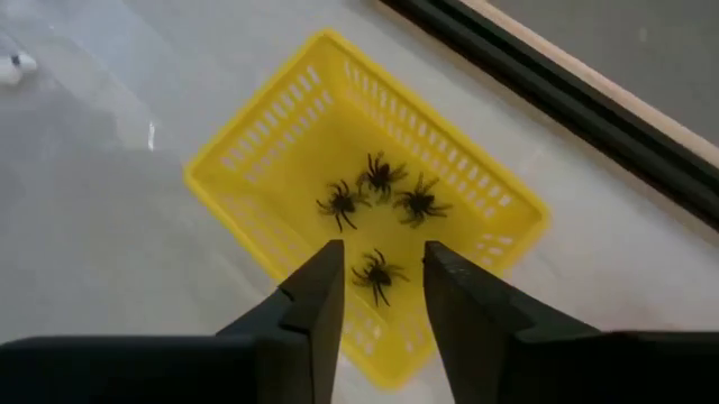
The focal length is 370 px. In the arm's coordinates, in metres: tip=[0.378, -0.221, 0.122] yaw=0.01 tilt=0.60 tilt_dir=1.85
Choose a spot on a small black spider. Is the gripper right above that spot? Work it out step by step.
Small black spider: at (380, 271)
Going straight down, the gripper lands at: (408, 274)
Offset right in the image: about -0.016 m
Offset up in the image: about 0.001 m
Image right, in the arm's axes = (cos(yaw), sin(yaw)) = (cos(0.01), sin(0.01)) = (1.000, 0.010)
Image up, in the arm's axes = (-sin(yaw), cos(yaw)) = (-0.010, 1.000)
Move = offset right * image right + offset up * image up = -0.016 * (1.000, 0.010) + 0.001 * (-0.010, 1.000) = (-0.016, 0.001) m
Target = tip + move = (0.378, -0.221) + (-0.016, 0.001) = (0.362, -0.220) m
Distance to move = sqrt((-0.016)^2 + 0.001^2) = 0.016 m
Lined up (within 0.02 m)? 0.016 < 0.02, so yes
